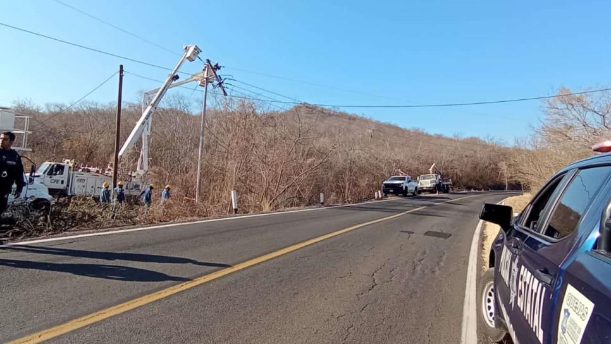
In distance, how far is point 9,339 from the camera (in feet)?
9.98

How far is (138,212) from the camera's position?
11.9 m

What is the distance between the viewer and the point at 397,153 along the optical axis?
51.7 metres

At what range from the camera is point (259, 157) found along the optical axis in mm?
21984

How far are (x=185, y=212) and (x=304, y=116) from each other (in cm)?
1105

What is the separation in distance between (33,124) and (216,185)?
1134 inches

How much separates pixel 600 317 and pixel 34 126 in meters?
48.5

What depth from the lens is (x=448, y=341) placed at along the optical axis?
12.3 feet

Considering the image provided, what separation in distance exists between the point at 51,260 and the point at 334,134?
90.9 feet

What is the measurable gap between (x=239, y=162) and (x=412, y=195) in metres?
21.1

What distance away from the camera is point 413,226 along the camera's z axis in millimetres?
12375

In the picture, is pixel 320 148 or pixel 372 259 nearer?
pixel 372 259

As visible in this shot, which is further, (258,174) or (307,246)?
(258,174)

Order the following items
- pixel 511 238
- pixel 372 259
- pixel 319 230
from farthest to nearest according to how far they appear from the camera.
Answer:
pixel 319 230 → pixel 372 259 → pixel 511 238

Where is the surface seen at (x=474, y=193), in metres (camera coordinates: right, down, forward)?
(21.36, 2.76, 45.47)

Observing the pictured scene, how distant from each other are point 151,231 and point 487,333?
7002 mm

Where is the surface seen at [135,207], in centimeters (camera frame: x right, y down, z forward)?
(-607, 128, 1282)

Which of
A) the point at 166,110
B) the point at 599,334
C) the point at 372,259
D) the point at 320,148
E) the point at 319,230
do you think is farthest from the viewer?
the point at 166,110

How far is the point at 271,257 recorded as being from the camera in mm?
6473

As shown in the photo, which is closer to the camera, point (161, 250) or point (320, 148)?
point (161, 250)

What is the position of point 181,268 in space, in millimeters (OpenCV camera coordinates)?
(-1856, 1440, 5359)

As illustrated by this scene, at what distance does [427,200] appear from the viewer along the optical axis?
27.2 meters

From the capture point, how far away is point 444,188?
4834 centimetres
